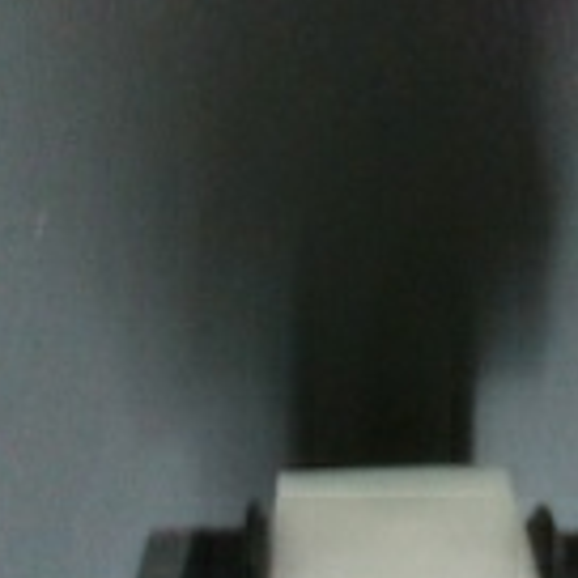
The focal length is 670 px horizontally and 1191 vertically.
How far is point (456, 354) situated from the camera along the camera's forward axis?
11.2 centimetres

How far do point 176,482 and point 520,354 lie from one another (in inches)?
2.36

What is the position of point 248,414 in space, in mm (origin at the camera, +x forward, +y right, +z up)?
(116, -7, -12)

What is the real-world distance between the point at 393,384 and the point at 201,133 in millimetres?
39

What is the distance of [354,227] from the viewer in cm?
10.8

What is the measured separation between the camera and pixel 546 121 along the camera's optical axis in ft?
0.339

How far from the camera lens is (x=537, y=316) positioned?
0.110 m

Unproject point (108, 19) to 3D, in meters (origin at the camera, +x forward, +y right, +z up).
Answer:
(0.103, -0.027, 0.023)

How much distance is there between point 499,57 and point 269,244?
1.58 inches

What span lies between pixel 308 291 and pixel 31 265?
0.143ft

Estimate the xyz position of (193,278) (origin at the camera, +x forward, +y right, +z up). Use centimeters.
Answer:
(11.1, -1.5, 0.1)

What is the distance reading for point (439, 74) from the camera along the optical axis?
0.102 metres

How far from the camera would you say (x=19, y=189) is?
10.9 cm

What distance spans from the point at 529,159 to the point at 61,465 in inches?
3.26

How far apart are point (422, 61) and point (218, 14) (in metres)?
0.032

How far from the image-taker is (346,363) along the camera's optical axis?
0.371ft

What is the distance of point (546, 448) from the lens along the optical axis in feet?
0.375

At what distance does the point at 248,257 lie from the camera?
11.0 cm
